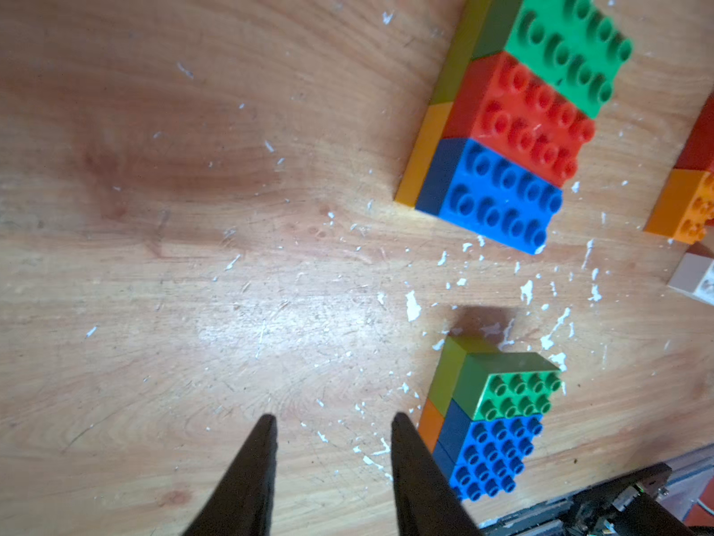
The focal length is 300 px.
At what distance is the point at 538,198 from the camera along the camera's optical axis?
0.468 feet

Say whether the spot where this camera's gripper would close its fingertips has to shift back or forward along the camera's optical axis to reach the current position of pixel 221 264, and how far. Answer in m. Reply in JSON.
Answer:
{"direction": "forward", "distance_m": 0.041}

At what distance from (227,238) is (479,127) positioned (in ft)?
0.384

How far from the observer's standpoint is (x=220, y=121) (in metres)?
0.119

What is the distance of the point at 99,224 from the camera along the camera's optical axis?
11.3 centimetres

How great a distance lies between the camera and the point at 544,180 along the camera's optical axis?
0.479 feet

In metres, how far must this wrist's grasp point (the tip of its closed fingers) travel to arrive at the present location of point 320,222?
0.089

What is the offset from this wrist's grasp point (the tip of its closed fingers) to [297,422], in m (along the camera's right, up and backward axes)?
(-0.030, -0.042, -0.090)

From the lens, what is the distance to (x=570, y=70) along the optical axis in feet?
0.433

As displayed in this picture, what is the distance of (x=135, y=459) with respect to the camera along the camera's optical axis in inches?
5.98

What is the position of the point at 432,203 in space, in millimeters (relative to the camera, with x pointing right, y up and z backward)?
(33, 27, -135)

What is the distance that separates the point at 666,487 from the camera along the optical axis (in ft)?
1.656

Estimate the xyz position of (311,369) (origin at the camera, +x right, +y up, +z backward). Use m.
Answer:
(-0.028, -0.056, -0.178)

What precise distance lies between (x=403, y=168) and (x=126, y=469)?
20.9 cm

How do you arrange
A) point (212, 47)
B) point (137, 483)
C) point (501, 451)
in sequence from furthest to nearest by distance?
point (501, 451) > point (137, 483) > point (212, 47)

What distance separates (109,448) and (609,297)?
36.9 cm

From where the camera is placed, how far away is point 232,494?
0.210 ft

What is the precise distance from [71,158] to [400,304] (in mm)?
169

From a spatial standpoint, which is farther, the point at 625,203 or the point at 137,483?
the point at 625,203

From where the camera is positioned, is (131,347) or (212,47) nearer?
(212,47)

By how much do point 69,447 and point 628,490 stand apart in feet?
1.939

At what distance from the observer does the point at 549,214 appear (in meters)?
0.153

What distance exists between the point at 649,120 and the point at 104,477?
394mm

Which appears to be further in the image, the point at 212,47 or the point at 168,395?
the point at 168,395

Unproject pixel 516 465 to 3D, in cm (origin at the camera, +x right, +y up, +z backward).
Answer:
(10.8, -12.6, -21.9)

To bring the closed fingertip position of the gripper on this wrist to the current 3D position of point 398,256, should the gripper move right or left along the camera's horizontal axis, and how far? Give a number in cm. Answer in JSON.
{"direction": "right", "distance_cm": 3.1}

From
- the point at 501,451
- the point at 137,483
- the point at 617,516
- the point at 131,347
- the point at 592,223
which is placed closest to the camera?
the point at 131,347
